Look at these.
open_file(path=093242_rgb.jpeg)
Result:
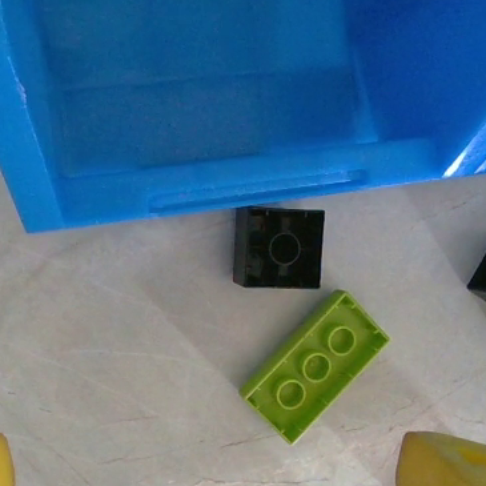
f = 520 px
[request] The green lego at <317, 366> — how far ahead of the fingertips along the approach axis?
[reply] In the pointing direction, the distance still to close between the jaws and the green lego at <317, 366> is 0.118 m.
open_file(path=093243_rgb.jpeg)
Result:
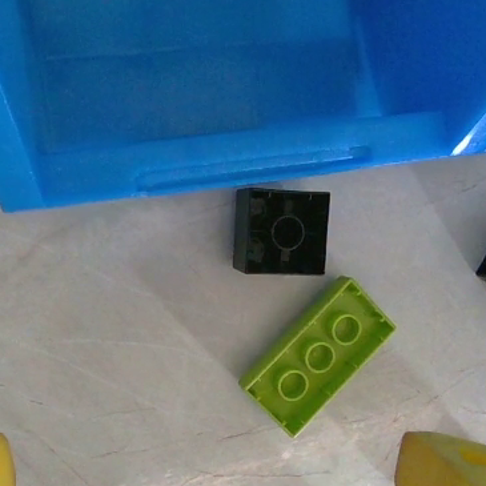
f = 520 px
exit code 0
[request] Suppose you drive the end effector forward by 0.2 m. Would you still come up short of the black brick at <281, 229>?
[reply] No
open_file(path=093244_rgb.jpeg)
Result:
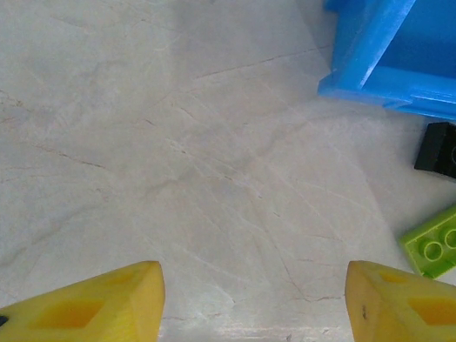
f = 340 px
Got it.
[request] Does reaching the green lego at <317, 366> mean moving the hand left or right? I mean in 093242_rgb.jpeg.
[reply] To bring the tool in line with the green lego at <317, 366>, nudge it right.
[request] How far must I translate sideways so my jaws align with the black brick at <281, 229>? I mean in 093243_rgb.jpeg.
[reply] To line the gripper up with the black brick at <281, 229>, it needs to move 0.030 m to the right.
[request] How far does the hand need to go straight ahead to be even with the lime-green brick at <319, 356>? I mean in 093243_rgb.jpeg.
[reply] The forward distance from the fingertips along the tool axis to the lime-green brick at <319, 356> is 0.112 m.
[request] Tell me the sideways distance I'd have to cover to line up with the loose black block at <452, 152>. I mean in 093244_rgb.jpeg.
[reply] The arm's lateral step to align the jaws with the loose black block at <452, 152> is 0.123 m to the right.
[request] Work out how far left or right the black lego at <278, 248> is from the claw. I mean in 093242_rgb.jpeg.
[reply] To line the gripper up with the black lego at <278, 248>, it needs to move 0.031 m to the right.
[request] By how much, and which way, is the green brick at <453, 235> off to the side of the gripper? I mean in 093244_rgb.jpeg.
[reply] Laterally, the green brick at <453, 235> lies away from the gripper tips by 0.133 m to the right.
